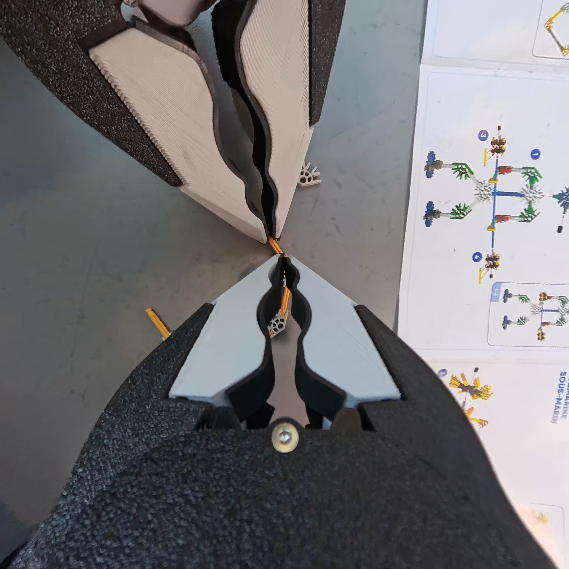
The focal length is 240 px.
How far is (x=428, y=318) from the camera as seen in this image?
16.7 cm

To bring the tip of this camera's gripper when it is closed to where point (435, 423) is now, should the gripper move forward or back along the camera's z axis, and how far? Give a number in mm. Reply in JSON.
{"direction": "back", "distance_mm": 94}

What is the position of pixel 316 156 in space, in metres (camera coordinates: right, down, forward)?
(0.020, -0.081, 0.152)

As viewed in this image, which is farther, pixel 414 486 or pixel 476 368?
pixel 476 368

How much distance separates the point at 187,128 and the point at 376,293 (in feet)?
0.459

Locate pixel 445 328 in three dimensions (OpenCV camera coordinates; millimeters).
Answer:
(114, 31, 169)

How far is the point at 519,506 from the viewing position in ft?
0.597

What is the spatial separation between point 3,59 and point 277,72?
0.178m

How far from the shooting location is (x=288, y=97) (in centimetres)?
8.7

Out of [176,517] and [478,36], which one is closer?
[176,517]

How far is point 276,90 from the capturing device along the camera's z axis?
84 mm

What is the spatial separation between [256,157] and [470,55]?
0.519ft

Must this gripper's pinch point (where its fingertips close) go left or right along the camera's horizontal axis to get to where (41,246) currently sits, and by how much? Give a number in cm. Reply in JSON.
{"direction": "left", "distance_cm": 15.3}

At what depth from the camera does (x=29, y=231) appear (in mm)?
148

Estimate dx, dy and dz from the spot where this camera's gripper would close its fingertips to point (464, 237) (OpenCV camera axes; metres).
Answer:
(0.122, -0.017, 0.009)

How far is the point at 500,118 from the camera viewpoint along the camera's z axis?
0.153 m

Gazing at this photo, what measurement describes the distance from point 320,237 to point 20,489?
0.272m

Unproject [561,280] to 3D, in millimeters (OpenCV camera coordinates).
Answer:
(195, -3, 168)

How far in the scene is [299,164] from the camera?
0.358 feet

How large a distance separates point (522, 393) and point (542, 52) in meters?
0.227

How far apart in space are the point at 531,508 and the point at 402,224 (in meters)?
0.238

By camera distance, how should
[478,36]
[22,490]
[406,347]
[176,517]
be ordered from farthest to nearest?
[22,490]
[478,36]
[406,347]
[176,517]

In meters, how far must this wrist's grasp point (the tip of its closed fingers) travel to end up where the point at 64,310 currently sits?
0.146

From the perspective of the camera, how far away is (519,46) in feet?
0.487

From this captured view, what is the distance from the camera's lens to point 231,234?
15.5 cm

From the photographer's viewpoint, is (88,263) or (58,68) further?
(88,263)

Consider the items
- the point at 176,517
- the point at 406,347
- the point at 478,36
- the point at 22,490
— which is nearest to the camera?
the point at 176,517
